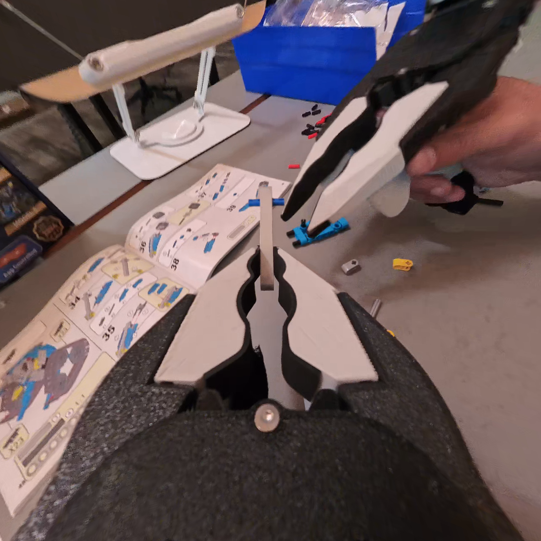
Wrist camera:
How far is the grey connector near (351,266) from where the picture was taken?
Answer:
0.210 m
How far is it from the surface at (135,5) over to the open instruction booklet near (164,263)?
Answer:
0.271 m
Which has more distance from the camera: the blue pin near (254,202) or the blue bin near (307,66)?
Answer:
the blue bin
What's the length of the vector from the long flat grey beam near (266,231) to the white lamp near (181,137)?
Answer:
0.357 m
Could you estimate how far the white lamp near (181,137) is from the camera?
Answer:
0.390 m
